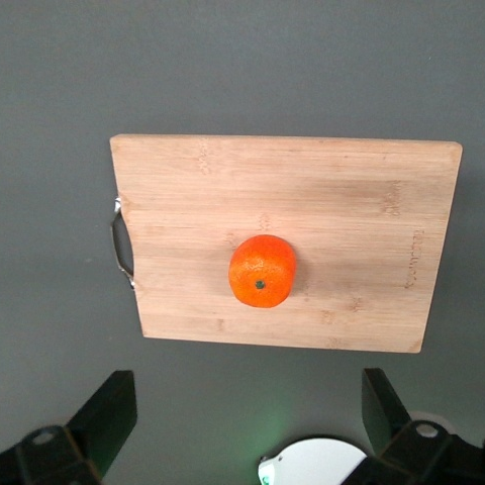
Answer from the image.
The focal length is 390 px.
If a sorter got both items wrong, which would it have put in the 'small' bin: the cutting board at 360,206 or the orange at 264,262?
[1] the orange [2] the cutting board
2
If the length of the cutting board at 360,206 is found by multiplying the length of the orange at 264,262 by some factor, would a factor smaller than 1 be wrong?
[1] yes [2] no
1
